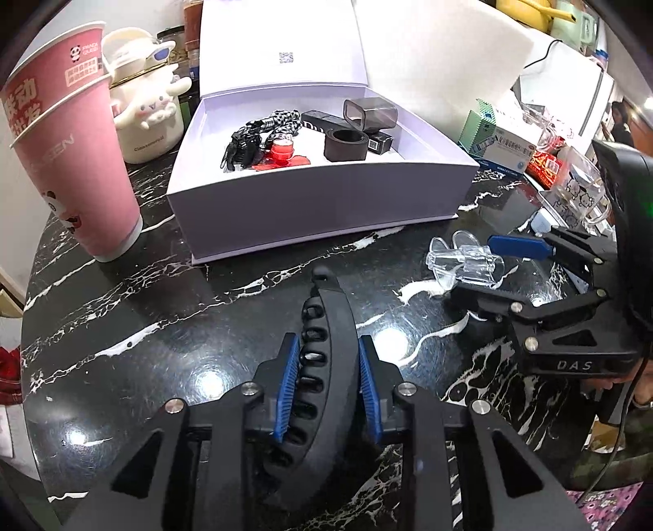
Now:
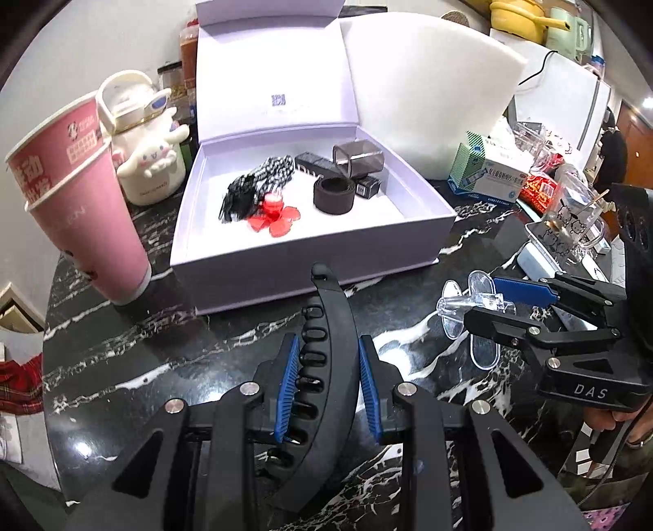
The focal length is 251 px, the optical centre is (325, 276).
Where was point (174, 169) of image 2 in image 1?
[173, 123]
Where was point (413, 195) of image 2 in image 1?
[429, 147]
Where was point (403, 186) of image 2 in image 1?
[417, 141]
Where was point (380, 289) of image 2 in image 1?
[402, 239]
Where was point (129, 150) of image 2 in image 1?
[126, 101]
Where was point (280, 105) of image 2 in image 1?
[288, 63]
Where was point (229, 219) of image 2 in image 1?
[231, 168]
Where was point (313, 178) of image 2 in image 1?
[321, 134]
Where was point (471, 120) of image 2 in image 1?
[481, 88]
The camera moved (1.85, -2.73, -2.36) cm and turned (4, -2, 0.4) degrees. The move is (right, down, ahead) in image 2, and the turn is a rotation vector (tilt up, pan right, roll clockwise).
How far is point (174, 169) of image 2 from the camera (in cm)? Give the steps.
In image 1: (173, 123)
Lens distortion: too large to triangulate
Estimated depth ≈ 26.0 cm
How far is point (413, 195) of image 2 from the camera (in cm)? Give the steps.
In image 1: (429, 147)
Lens distortion: too large to triangulate
Estimated depth ≈ 23.6 cm
